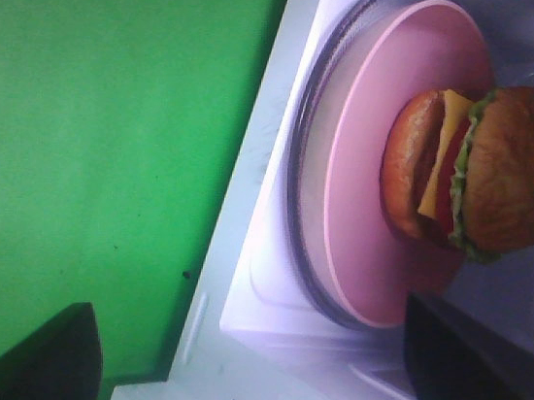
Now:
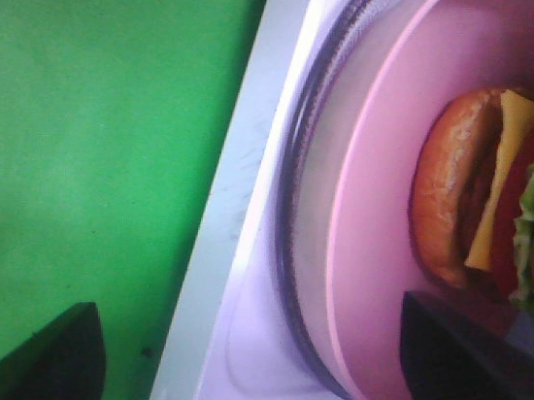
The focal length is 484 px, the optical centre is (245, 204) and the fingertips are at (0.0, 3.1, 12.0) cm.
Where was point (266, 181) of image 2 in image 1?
[281, 145]
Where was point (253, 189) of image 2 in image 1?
[273, 149]
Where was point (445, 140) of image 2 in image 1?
[405, 124]
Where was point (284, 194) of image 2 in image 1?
[294, 153]
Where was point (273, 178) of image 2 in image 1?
[286, 142]
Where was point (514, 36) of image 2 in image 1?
[456, 53]
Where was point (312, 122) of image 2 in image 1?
[314, 104]
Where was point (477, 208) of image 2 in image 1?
[427, 172]
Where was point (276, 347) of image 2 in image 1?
[285, 273]
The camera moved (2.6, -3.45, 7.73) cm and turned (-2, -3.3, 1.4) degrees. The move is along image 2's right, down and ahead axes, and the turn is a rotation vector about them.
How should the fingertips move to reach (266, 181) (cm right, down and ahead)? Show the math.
Same point in image 1: (281, 145)
Lens distortion: small
With the camera's turn undone = (281, 145) rotated by (2, 3.3, -1.4) degrees = (308, 126)
Disparity in y = 126 − 181 = -55 px
Pixels from centre = 126 − 204 = -78 px
Depth = (focal length × move down − pixels from centre × move ahead) ÷ disparity = (484 × (-3.45) − (-78) × 7.73) ÷ (-55) = (-1669.8 − (-602.94)) ÷ (-55) = -1066.86 ÷ (-55) = 19.4 cm
Right of the camera = (x − centre x) × depth ÷ focal length = (266 − 245) × 19.4 ÷ 484 = 0.8 cm
Down from the camera = (y − centre y) × depth ÷ focal length = (181 − 204) × 19.4 ÷ 484 = -0.9 cm
Offset = (right, down, depth) − fingertips = (0.8, -0.9, 19.4) − (0.0, 3.1, 12.0) = (0.8, -4.0, 7.4) cm
Between the fingers? no
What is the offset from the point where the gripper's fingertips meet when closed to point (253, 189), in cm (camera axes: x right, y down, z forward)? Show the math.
Same point in image 1: (273, 149)
Lens distortion: small
With the camera's turn undone = (273, 149) rotated by (2, 3.3, -1.4) degrees = (300, 130)
Disparity in y = 130 − 189 = -59 px
Pixels from centre = 130 − 204 = -74 px
Depth = (focal length × move down − pixels from centre × move ahead) ÷ disparity = (484 × (-3.45) − (-74) × 7.73) ÷ (-59) = (-1669.8 − (-572.02)) ÷ (-59) = -1097.78 ÷ (-59) = 18.6 cm
Right of the camera = (x − centre x) × depth ÷ focal length = (253 − 245) × 18.6 ÷ 484 = 0.3 cm
Down from the camera = (y − centre y) × depth ÷ focal length = (189 − 204) × 18.6 ÷ 484 = -0.6 cm
Offset = (right, down, depth) − fingertips = (0.3, -0.6, 18.6) − (0.0, 3.1, 12.0) = (0.3, -3.7, 6.6) cm
Between the fingers? no
